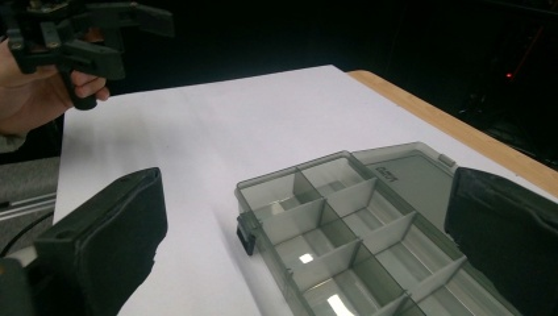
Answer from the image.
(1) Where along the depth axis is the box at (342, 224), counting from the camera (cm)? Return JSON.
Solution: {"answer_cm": 23.6}
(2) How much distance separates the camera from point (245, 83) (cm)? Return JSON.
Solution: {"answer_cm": 53.3}
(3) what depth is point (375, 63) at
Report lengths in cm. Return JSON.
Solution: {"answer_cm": 136.9}
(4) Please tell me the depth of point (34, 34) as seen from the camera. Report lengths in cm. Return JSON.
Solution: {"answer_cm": 23.6}
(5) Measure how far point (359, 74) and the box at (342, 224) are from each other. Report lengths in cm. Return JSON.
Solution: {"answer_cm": 49.0}
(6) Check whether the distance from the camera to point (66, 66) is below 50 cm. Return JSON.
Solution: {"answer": true}
